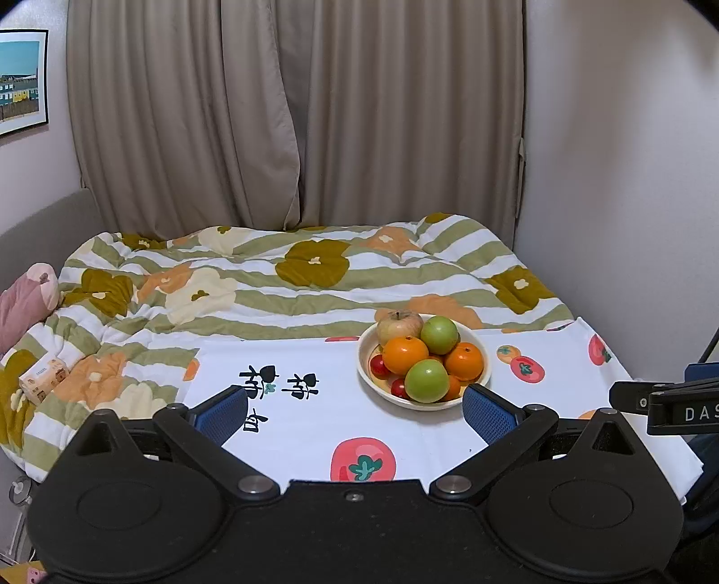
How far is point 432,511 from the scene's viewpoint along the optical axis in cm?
5.4

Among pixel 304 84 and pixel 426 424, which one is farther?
pixel 304 84

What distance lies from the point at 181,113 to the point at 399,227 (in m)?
1.093

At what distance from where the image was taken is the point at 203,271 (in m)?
1.089

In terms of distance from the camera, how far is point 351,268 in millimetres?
1054

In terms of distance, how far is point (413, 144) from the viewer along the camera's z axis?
132.7 centimetres

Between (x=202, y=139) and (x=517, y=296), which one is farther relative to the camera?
(x=202, y=139)

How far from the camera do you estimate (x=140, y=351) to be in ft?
2.668

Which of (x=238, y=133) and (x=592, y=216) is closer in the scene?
(x=592, y=216)

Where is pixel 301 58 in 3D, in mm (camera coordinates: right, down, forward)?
(-215, -1023, 1057)

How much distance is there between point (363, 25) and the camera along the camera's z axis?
0.977m

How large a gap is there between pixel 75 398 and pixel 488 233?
4.736 feet

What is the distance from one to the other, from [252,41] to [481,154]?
109.9 cm

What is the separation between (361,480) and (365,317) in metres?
0.578

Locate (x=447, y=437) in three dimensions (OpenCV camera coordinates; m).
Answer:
(0.116, 0.157, 0.387)

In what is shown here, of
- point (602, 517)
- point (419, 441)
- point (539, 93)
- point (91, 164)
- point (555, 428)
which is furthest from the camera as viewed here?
point (91, 164)

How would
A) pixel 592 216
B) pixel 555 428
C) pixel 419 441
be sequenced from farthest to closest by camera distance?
pixel 592 216 > pixel 419 441 > pixel 555 428

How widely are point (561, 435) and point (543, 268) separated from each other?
144.7 centimetres

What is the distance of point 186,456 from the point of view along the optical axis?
0.070m

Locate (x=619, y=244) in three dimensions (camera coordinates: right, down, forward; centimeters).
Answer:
(84.2, -21.5, 80.6)

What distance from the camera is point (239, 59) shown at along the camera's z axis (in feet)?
3.199

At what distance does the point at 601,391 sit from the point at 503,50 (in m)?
1.427

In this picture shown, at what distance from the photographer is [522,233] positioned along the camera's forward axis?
1427 millimetres
